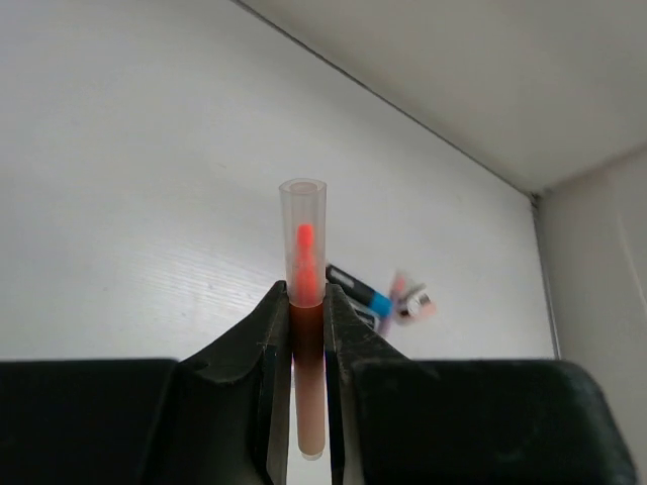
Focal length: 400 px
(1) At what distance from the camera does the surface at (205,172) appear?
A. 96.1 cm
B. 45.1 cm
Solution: B. 45.1 cm
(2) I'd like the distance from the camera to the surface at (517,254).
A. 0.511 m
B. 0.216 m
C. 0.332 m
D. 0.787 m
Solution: D. 0.787 m
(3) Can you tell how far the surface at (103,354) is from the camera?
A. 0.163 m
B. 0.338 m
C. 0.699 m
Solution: B. 0.338 m
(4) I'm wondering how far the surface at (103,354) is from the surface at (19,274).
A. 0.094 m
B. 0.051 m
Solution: A. 0.094 m
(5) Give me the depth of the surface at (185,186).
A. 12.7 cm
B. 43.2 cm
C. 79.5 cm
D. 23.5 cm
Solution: B. 43.2 cm
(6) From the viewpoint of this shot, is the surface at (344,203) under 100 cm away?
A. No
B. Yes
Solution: B. Yes
